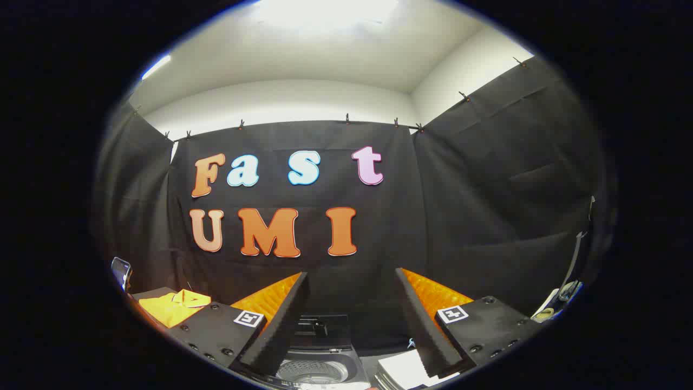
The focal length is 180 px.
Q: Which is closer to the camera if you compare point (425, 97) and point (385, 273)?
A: Point (385, 273).
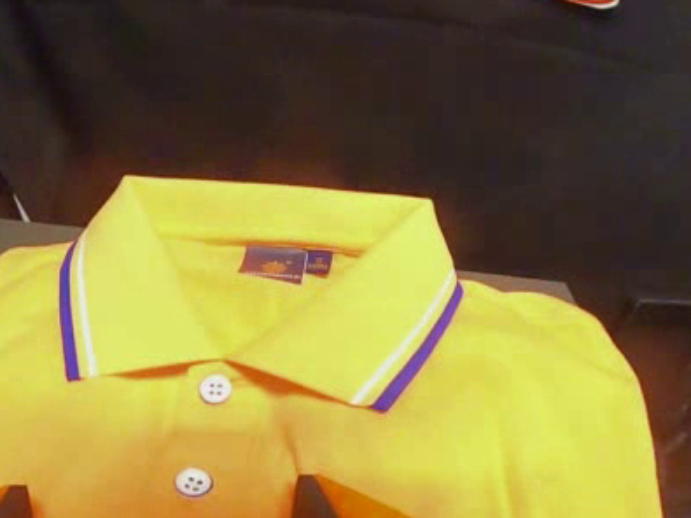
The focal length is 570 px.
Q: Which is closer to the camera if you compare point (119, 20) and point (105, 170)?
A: Point (119, 20).
